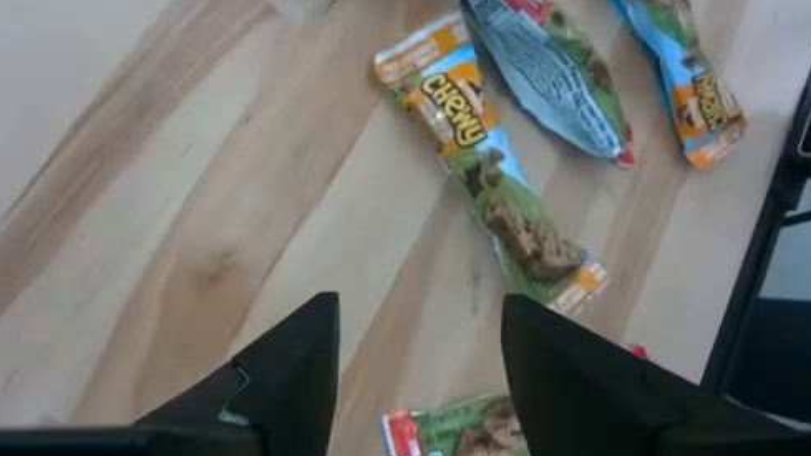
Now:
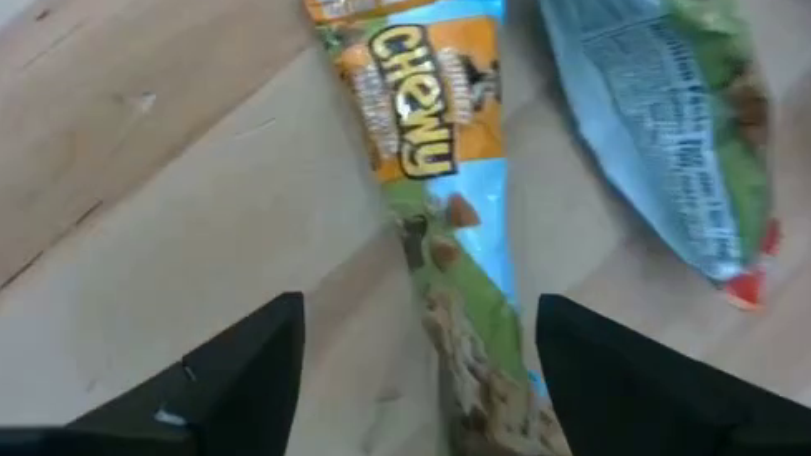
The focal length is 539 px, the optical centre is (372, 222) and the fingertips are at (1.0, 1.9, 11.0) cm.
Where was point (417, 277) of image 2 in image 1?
[479, 199]
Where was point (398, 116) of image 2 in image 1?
[449, 119]
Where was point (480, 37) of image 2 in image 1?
[471, 71]
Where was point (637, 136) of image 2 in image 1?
[550, 100]
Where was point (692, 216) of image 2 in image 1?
[591, 130]
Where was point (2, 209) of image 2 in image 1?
[255, 232]
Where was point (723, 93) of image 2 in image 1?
[585, 66]
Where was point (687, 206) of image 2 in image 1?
[587, 126]
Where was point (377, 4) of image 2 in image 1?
[414, 68]
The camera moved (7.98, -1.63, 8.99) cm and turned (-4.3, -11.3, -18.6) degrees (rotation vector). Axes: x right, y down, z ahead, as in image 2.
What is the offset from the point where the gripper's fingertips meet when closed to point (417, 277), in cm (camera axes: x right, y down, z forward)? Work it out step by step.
Same point in image 1: (479, 199)
Lens distortion: small
Corrected for the turn = (479, 199) rotated by (4.3, 11.3, 18.6) degrees = (603, 212)
Shift in x = 603 - 417 = 186 px
Pixels from centre = 603 - 372 = 231 px
Depth = (focal length * move right - pixels from centre * move ahead) / shift = (539 * 7.98 - 231 * 8.99) / 186 = (4301.22 - 2076.69) / 186 = 2224.53 / 186 = 12.0 cm
Right of the camera = (x - centre x) * depth / focal length = (417 - 372) * 12.0 / 539 = 1.0 cm
Down from the camera = (y - centre y) * depth / focal length = (277 - 222) * 12.0 / 539 = 1.2 cm
Offset = (right, down, depth) - fingertips = (1.0, 1.2, 12.0) - (1.0, 1.9, 11.0) = (0.0, -0.7, 1.0) cm
Between the fingers? maybe
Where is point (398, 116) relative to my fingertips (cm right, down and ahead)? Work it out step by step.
Same point in image 1: (449, 119)
Lens distortion: small
Corrected for the turn = (449, 119) rotated by (4.3, 11.3, 18.6) degrees = (601, 120)
Shift in x = 601 - 398 = 203 px
Pixels from centre = 601 - 372 = 229 px
Depth = (focal length * move right - pixels from centre * move ahead) / shift = (539 * 7.98 - 229 * 8.99) / 203 = (4301.22 - 2058.71) / 203 = 2242.51 / 203 = 11.0 cm
Right of the camera = (x - centre x) * depth / focal length = (398 - 372) * 11.0 / 539 = 0.5 cm
Down from the camera = (y - centre y) * depth / focal length = (116 - 222) * 11.0 / 539 = -2.2 cm
Offset = (right, down, depth) - fingertips = (0.5, -2.2, 11.0) - (1.0, 1.9, 11.0) = (-0.5, -4.1, 0.0) cm
Between the fingers? no
